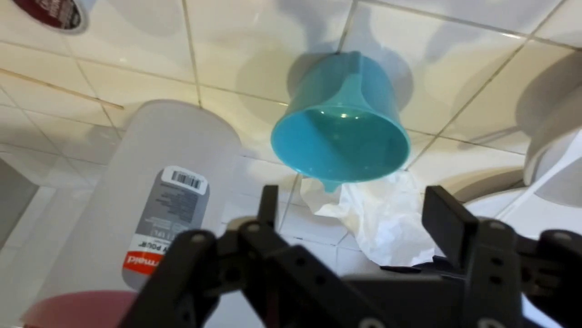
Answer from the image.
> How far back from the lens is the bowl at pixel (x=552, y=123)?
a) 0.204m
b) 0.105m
a
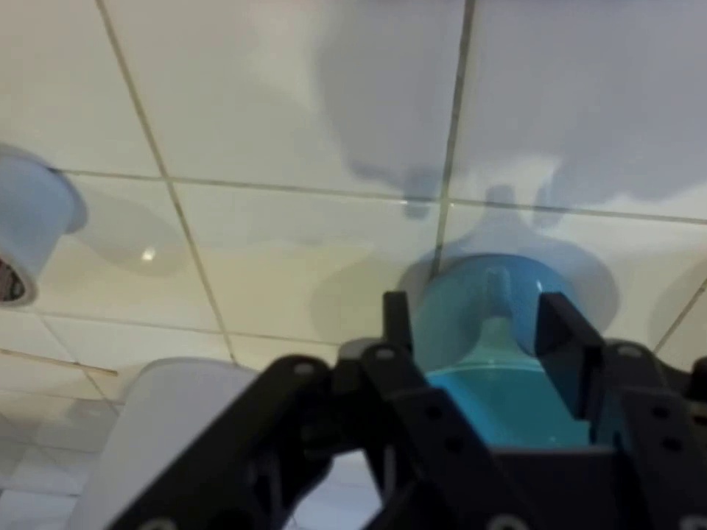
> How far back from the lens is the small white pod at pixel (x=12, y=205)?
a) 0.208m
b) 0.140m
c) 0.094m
a
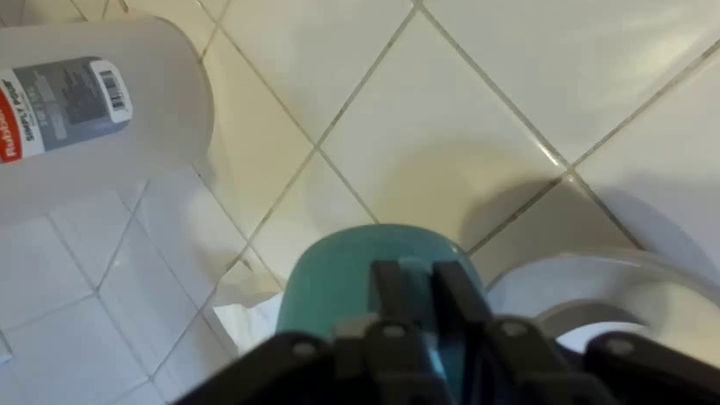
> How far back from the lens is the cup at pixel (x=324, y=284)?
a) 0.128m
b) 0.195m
b
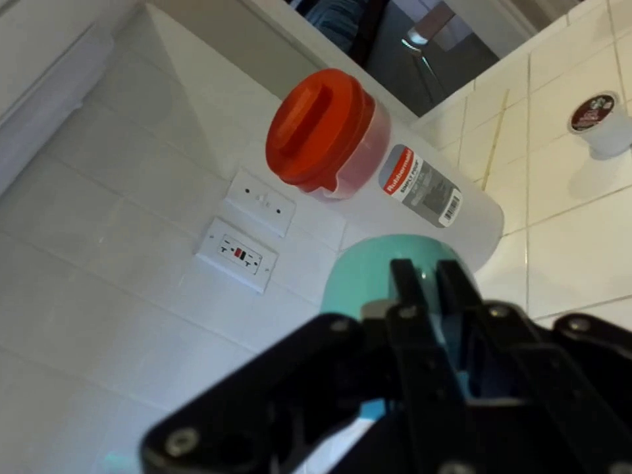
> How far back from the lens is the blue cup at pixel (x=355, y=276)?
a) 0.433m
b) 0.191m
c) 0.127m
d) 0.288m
b
